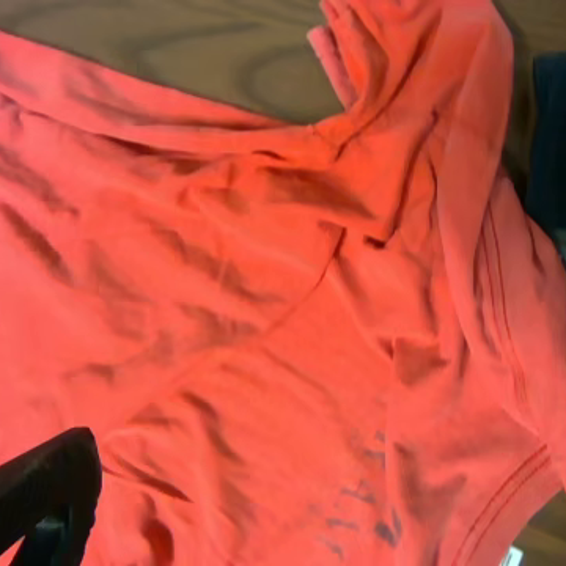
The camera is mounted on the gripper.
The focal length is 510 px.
Along the tool's pointing axis, how far past the tip is the orange cloth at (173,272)?
About 238 mm, forward only.
I'm aiming for the orange cloth: left or right from here?
The orange cloth? left.
